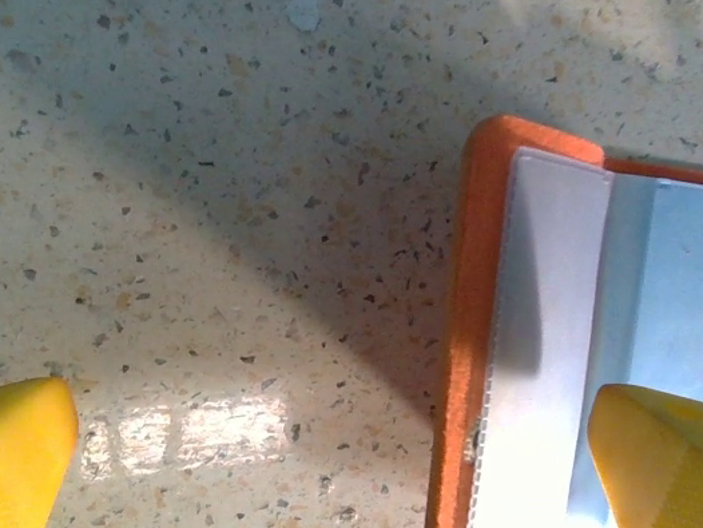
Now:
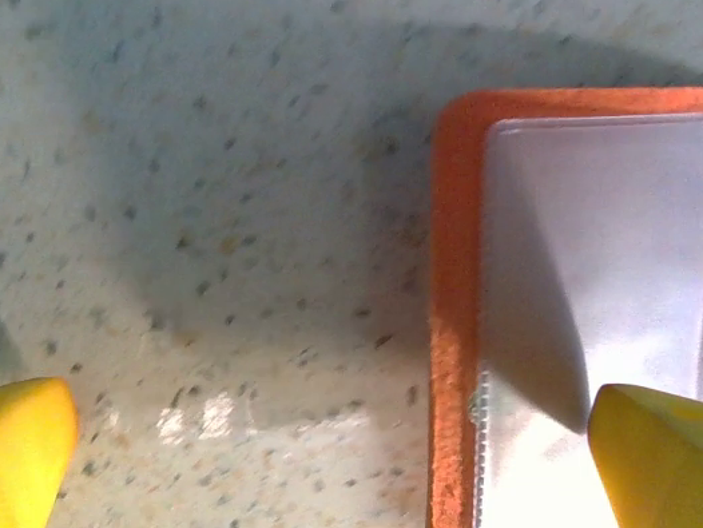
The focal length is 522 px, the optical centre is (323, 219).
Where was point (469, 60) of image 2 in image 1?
[341, 139]
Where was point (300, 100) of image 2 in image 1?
[190, 173]
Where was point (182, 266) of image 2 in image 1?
[80, 321]
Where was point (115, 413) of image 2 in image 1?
hidden
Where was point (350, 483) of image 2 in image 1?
[240, 515]
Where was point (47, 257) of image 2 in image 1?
out of view
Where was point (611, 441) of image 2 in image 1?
on the gripper
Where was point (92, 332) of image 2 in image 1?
out of view
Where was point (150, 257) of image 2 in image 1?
[49, 313]
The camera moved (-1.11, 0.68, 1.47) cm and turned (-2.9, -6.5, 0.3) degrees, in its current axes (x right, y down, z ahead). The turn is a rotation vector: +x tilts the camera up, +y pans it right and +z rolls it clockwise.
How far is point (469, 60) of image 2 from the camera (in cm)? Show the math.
Match in image 1: (341, 139)
Lens distortion: small
Without the rotation = (341, 139) rotated by (2.9, 6.5, -0.3) degrees = (401, 110)
Disparity in x = 401 - 469 = -68 px
Pixels from centre = 401 - 323 = 78 px
Depth = (focal length · move right - pixels from centre · move ahead) / disparity = (522 · (-1.11) - 78 · 1.47) / (-68) = (-579.42 - 114.66) / (-68) = -694.08 / (-68) = 10.2 cm
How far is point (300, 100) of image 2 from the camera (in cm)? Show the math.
Match in image 1: (190, 173)
Lens distortion: small
Without the rotation = (190, 173) rotated by (2.9, 6.5, -0.3) degrees = (251, 148)
Disparity in x = 251 - 300 = -49 px
Pixels from centre = 251 - 323 = -72 px
Depth = (focal length · move right - pixels from centre · move ahead) / disparity = (522 · (-1.11) - (-72) · 1.47) / (-49) = (-579.42 - (-105.84)) / (-49) = -473.58 / (-49) = 9.7 cm
